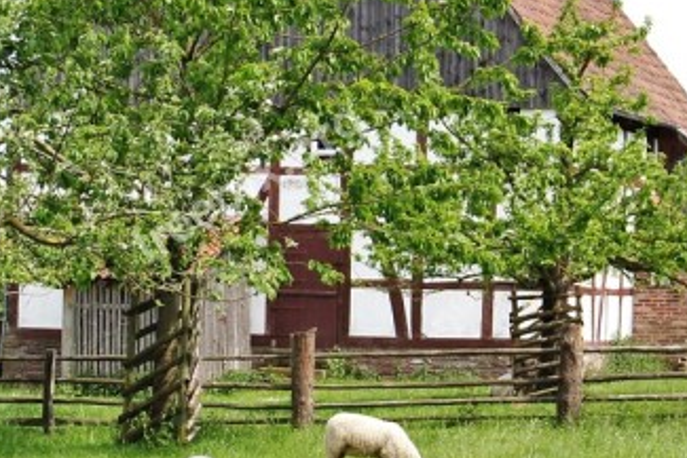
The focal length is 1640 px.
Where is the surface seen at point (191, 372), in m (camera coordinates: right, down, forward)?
(-1.74, 1.64, 18.69)

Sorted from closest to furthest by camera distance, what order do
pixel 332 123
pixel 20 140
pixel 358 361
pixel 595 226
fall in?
pixel 20 140
pixel 332 123
pixel 595 226
pixel 358 361

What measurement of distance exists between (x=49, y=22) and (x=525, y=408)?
8917 millimetres

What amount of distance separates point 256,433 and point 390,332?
7959 mm

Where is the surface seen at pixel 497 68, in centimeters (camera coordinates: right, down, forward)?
(197, -205, 2104)

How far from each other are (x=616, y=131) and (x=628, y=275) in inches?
265

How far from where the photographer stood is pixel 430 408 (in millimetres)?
22581

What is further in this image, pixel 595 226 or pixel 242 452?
pixel 595 226

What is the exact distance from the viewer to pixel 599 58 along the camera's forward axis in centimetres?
2342

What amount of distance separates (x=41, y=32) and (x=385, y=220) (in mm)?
5789

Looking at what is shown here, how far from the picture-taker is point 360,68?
63.3 ft

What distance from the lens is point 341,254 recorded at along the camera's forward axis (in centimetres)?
2736

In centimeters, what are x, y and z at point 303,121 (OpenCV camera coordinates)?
(-45, -120, 1821)

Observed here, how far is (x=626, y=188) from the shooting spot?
75.4 ft

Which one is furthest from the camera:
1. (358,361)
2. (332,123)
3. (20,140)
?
(358,361)

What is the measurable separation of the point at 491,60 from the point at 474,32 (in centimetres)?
687

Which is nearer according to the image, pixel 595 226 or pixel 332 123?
pixel 332 123

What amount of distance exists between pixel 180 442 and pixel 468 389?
23.2ft

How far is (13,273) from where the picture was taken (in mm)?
20581

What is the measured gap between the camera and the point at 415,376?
26.1 meters

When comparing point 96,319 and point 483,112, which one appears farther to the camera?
point 96,319

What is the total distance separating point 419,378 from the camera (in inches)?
1021

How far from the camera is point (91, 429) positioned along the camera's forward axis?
20144 mm
